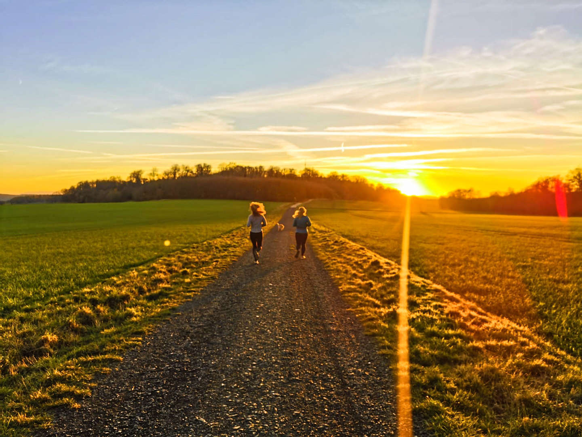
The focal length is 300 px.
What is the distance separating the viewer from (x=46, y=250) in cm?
1920

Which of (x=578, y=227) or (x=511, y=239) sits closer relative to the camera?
(x=511, y=239)

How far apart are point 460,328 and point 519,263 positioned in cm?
1279

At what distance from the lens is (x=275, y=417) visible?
3955 millimetres

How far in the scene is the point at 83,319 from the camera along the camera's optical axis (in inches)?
298

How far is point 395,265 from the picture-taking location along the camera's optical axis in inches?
587

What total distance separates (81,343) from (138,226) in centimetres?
3216

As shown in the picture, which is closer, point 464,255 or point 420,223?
point 464,255

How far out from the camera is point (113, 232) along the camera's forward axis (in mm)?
29156

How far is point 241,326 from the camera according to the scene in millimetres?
7059

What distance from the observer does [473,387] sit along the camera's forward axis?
479 cm

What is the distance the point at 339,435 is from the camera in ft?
12.0

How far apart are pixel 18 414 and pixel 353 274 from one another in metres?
10.8

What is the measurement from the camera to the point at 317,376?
4961 millimetres

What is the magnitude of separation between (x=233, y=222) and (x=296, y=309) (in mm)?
31701

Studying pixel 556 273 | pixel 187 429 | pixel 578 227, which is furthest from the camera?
pixel 578 227

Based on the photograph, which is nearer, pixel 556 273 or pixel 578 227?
pixel 556 273

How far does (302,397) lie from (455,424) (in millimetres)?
2063

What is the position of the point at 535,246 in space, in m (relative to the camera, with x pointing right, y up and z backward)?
(20.28, -2.29, -24.58)

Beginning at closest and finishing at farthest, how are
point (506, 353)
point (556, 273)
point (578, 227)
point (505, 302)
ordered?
point (506, 353), point (505, 302), point (556, 273), point (578, 227)

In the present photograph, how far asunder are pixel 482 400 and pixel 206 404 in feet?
13.5

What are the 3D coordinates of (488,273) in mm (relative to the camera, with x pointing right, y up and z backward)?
(9217, -2581, -13875)

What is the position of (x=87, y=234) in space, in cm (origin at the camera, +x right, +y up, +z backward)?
(-1951, -153, -2844)
